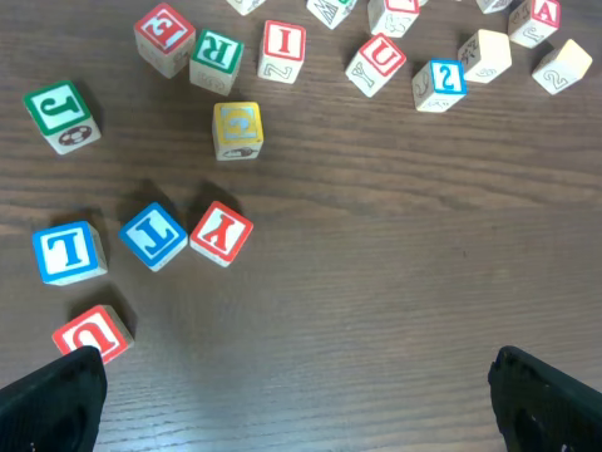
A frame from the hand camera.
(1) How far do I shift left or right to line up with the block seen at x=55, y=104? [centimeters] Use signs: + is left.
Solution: 14.5
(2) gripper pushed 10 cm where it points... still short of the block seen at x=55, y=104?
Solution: Yes.
